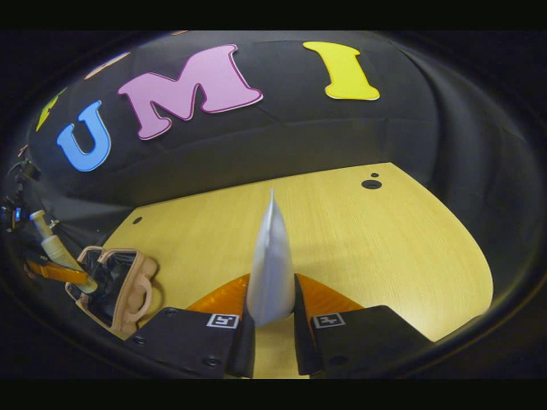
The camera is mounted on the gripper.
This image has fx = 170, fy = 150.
How far from the camera would you say the point at <178, 281> is?
[A] 167 mm
[B] 282 mm
[B]
From the point at <325, 290>, how far is the light wooden table seen at <359, 245>?
[A] 323 mm
[B] 199 mm
[B]
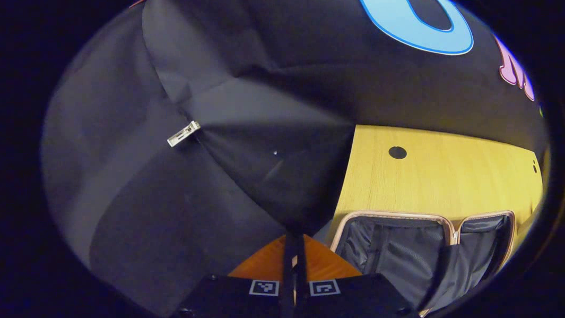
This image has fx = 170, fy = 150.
How far from the camera would you say the suitcase seen at <405, 253> is?
[A] 200 mm
[B] 94 mm
[A]
From the point at <375, 88>, how far is the suitcase seen at <405, 253>?
[A] 834 mm
[B] 108 mm
[C] 214 mm
[D] 422 mm
[D]
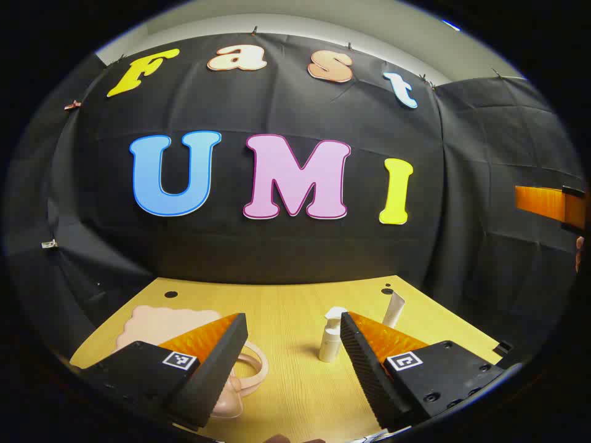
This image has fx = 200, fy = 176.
How far from the camera would you say the white pump bottle seen at <331, 339> is?
[A] 183 mm
[B] 102 mm
[C] 327 mm
[C]
From the white tube seen at <394, 307>, how far is the white pump bottle seen at <331, 339>?
[A] 180 mm
[B] 122 mm
[A]
